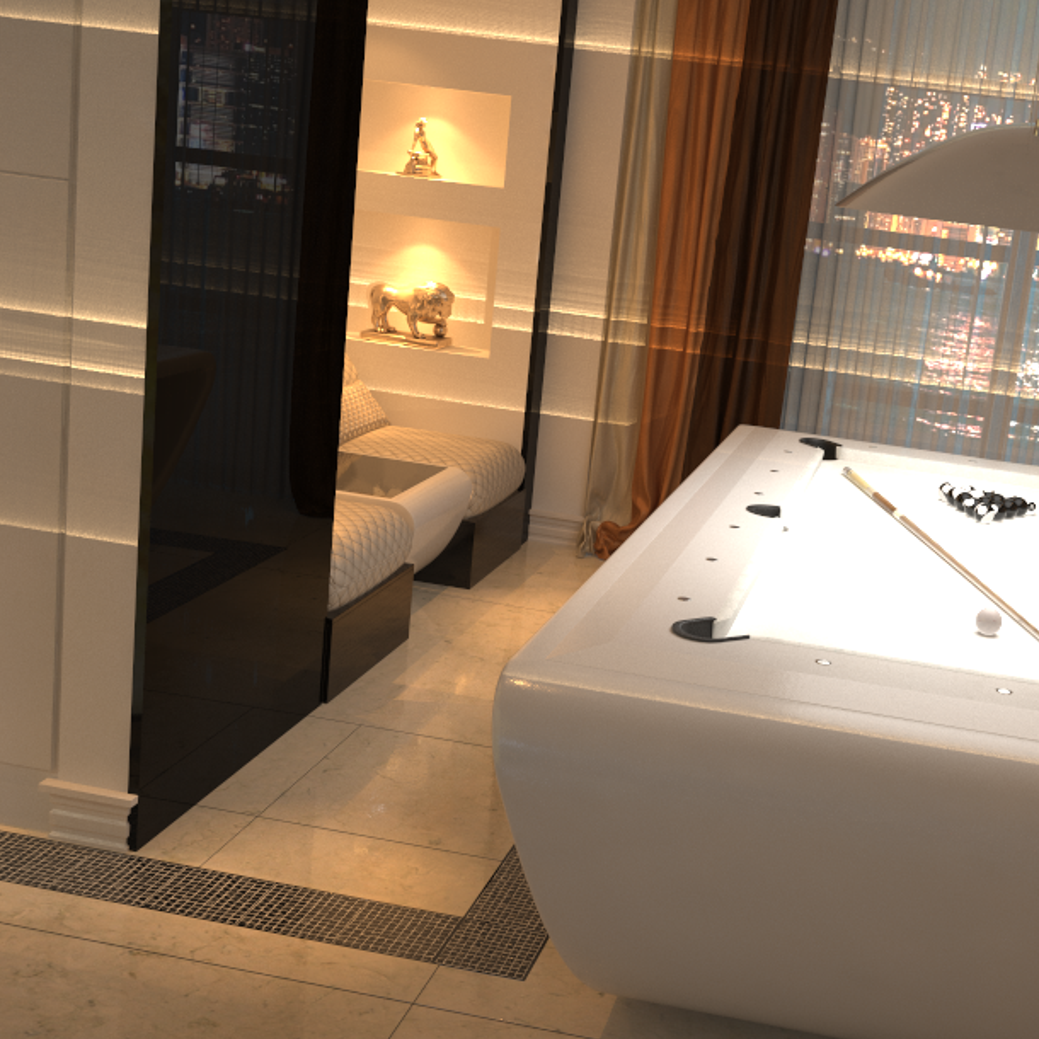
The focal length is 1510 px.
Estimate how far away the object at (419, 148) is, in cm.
611.1
